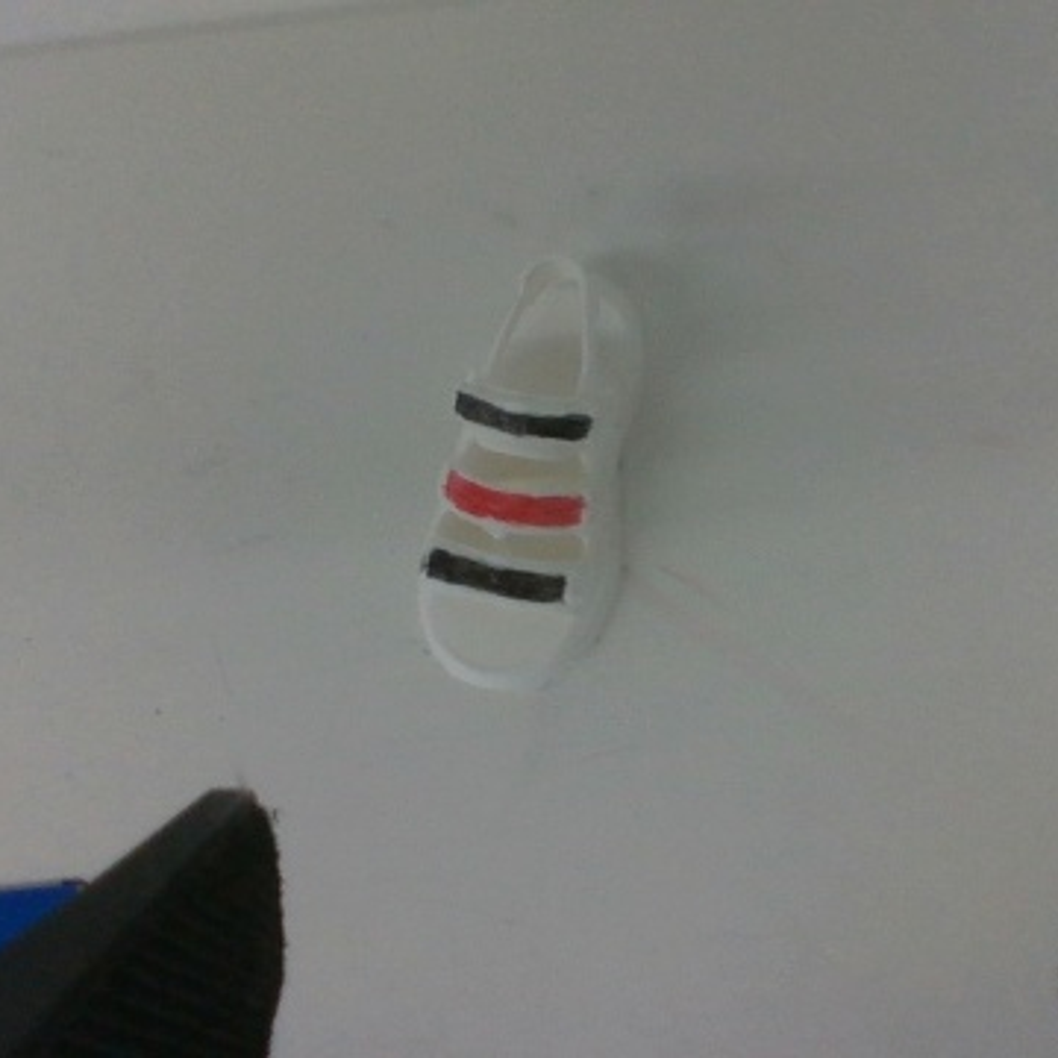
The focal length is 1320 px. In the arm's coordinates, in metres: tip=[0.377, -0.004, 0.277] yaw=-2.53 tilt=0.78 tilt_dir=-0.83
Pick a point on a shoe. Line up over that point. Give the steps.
Shoe: pixel (521, 515)
Spot straight below the gripper: (752, 1053)
Gap right in the picture ≈ -0.056 m
Gap up in the picture ≈ 0.133 m
Picture right, in the arm's axes = (cos(yaw), sin(yaw)) = (cos(-2.53), sin(-2.53)) = (-0.819, -0.574)
Picture up, in the arm's axes = (-sin(yaw), cos(yaw)) = (0.574, -0.819)
Move = gap right · picture right + gap up · picture up = -0.056 · (-0.819, -0.574) + 0.133 · (0.574, -0.819) = (0.122, -0.077) m
Goal = tip + move = (0.377, -0.004) + (0.122, -0.077) = (0.499, -0.081) m
Distance to move = √(0.122² + (-0.077)²) = 0.144 m
Lined up already (within 0.02 m)? 0.144 ≥ 0.02, so no
